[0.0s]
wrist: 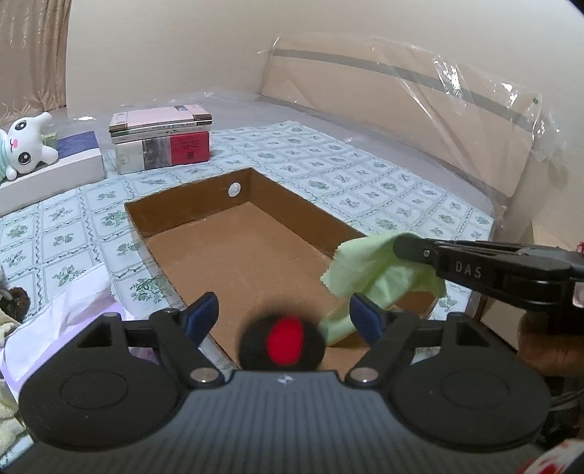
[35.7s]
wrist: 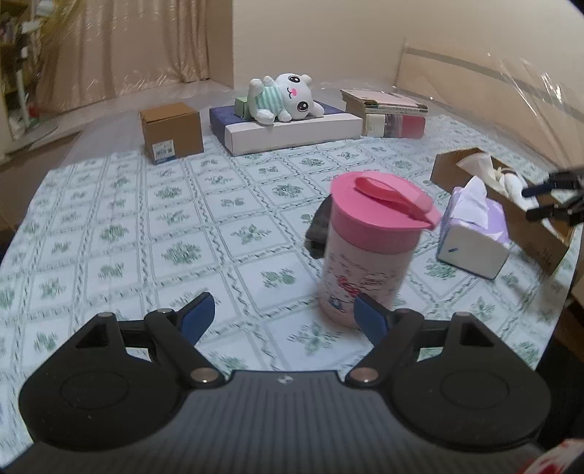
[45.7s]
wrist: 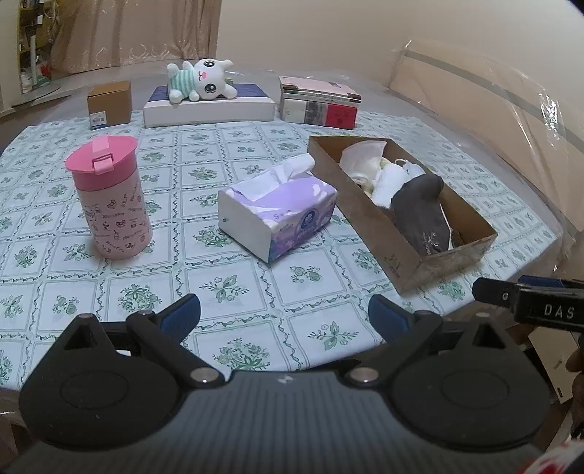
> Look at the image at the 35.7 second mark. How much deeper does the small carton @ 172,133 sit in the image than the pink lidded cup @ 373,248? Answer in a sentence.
The camera's distance to the small carton @ 172,133 is greater than its distance to the pink lidded cup @ 373,248 by 33.7 cm.
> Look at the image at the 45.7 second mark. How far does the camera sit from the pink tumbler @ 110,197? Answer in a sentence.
The camera depth at the pink tumbler @ 110,197 is 25.7 cm.
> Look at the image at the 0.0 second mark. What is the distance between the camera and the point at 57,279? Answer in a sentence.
The distance between the lens and the point at 57,279 is 26.3 cm.
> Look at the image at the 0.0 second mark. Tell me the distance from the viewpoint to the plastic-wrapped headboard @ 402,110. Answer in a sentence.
Along the camera's viewing axis, the plastic-wrapped headboard @ 402,110 is 107.5 cm out.
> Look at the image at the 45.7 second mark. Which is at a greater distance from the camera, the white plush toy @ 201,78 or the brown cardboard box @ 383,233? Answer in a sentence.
Between the white plush toy @ 201,78 and the brown cardboard box @ 383,233, the more distant from the lens is the white plush toy.
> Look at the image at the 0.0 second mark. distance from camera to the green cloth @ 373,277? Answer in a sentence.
Looking through the camera, the green cloth @ 373,277 is about 21.8 cm away.
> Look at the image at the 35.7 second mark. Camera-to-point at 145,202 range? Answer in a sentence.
The estimated depth of the point at 145,202 from the camera is 43.4 cm.
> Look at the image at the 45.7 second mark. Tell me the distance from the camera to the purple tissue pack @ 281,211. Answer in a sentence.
Judging by eye, the purple tissue pack @ 281,211 is 31.4 cm from the camera.
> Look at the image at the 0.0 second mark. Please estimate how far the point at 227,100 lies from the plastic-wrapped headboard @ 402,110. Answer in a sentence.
Taking depth into account, the point at 227,100 and the plastic-wrapped headboard @ 402,110 are 90.0 cm apart.
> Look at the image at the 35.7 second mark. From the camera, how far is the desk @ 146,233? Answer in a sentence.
The camera depth at the desk @ 146,233 is 36.8 cm.
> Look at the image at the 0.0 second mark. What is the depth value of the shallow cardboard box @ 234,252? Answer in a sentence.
The distance from the camera to the shallow cardboard box @ 234,252 is 36.2 cm.
